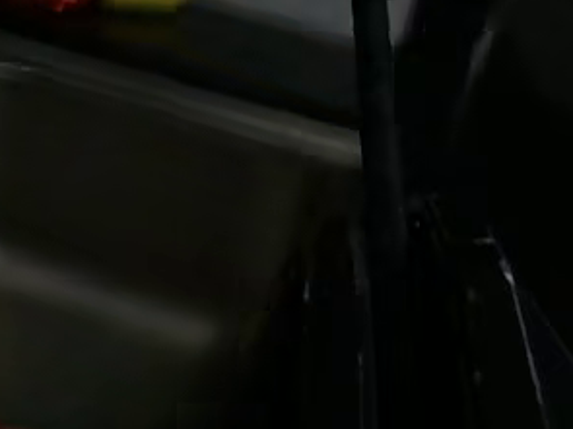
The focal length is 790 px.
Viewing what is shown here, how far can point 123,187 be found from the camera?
0.637 meters

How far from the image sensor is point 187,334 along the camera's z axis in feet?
2.140

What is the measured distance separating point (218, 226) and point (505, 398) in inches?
22.31

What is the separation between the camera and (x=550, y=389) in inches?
2.82

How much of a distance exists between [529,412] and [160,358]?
59.3cm

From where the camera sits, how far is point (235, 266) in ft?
2.097

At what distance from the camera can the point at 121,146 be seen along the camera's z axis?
62.4 centimetres

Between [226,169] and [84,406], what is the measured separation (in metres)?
0.201

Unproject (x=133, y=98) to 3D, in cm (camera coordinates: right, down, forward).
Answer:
(-12.1, -9.3, 61.1)

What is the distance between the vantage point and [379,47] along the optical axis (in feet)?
0.376

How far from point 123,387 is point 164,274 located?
0.095 m

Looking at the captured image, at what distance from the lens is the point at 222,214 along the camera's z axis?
62.8 cm

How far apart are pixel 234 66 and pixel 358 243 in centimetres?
57.2

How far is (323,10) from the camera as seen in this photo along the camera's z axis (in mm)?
785

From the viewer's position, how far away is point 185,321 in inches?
25.85

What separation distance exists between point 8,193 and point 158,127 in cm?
14.2

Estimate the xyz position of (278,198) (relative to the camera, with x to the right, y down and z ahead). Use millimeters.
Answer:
(-6, -14, 613)

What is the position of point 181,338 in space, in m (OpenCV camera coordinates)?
(-0.085, 0.098, 0.651)
